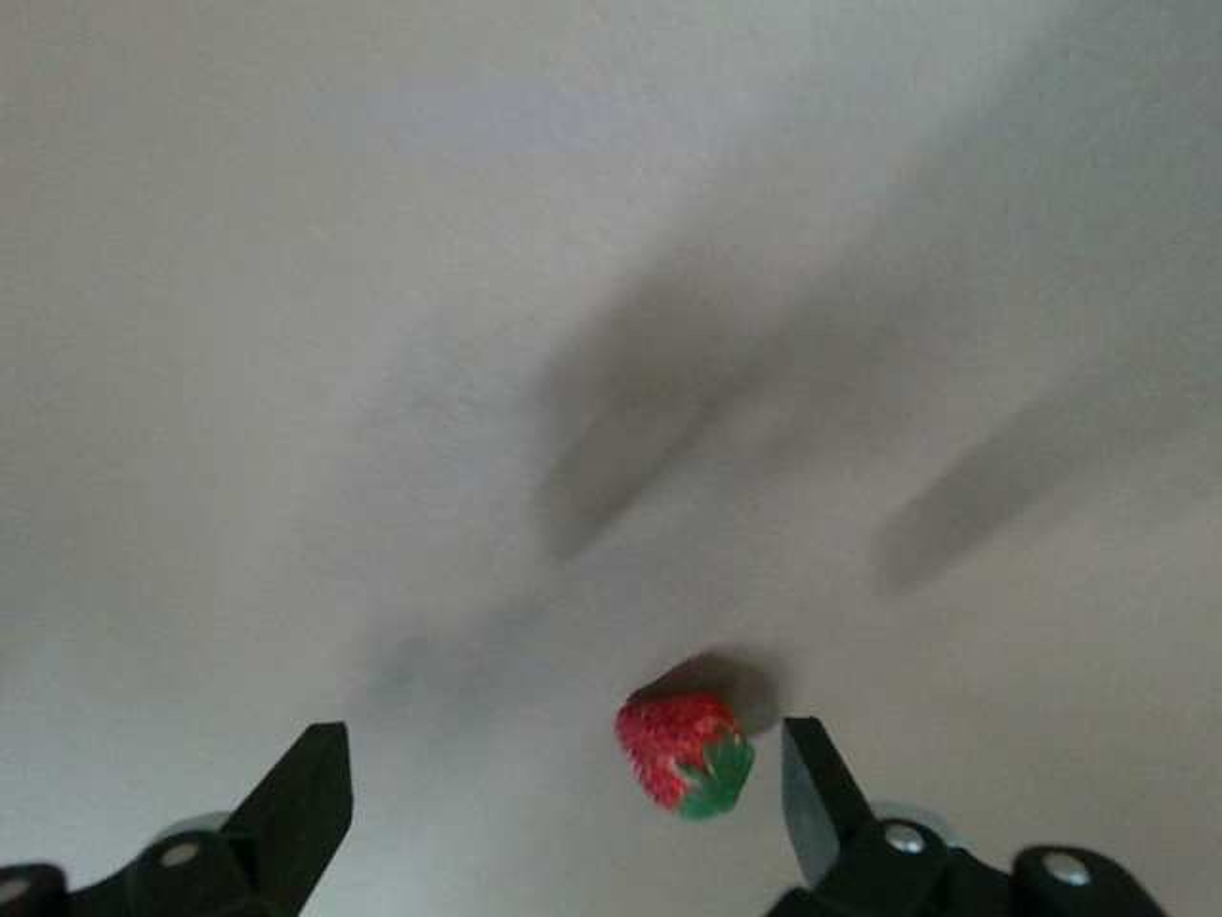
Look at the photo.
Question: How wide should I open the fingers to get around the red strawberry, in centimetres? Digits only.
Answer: 3.0

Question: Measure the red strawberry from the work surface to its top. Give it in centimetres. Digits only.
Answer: 2.0

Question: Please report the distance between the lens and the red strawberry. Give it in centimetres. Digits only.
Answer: 18.4

